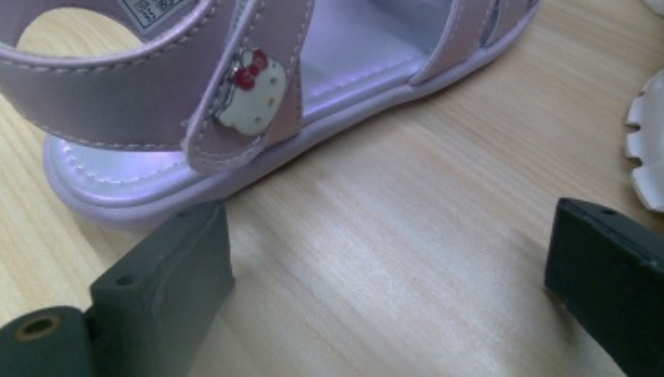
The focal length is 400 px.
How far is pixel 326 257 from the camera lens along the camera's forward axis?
0.344 feet

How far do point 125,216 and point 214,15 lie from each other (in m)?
0.06

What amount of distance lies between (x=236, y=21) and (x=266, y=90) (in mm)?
14

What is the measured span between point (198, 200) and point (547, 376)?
94mm

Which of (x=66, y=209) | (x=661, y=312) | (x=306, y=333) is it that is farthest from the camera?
(x=66, y=209)

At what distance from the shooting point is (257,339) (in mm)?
95

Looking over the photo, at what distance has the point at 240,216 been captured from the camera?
4.42 inches

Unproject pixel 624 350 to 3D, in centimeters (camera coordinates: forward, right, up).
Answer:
(6.6, 5.1, -2.8)

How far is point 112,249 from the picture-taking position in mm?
109

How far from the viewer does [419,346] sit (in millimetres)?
92

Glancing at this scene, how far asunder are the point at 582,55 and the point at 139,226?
0.498 ft

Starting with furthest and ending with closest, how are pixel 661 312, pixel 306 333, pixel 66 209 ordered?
pixel 66 209, pixel 306 333, pixel 661 312

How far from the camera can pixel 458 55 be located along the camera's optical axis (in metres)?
0.12

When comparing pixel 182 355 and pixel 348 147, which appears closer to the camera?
pixel 182 355

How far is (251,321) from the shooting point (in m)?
0.10

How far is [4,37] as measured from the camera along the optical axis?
0.280 feet

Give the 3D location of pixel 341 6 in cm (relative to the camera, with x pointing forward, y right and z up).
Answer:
(13.5, 0.3, 6.1)

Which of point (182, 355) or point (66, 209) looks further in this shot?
point (66, 209)

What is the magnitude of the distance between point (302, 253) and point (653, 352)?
7.5 cm

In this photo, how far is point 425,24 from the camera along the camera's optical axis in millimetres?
130

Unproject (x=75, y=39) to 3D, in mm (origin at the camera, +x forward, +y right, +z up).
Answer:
(153, -95, 55)

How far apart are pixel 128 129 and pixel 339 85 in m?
0.06

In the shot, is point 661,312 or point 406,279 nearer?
point 661,312
